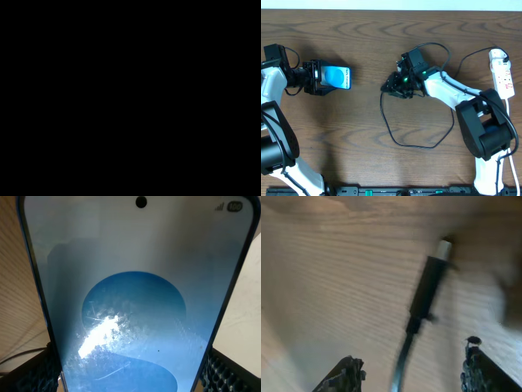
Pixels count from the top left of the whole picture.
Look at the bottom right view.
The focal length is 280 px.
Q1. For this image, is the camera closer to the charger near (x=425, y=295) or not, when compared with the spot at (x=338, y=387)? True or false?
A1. False.

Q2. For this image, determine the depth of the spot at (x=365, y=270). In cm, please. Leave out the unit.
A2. 14.9

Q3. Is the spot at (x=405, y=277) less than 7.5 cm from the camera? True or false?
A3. False.

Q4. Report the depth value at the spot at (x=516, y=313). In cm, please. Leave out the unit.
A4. 9.6

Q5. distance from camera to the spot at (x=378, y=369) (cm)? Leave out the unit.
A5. 19.0

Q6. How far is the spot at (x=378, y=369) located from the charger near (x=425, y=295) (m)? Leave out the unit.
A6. 0.096

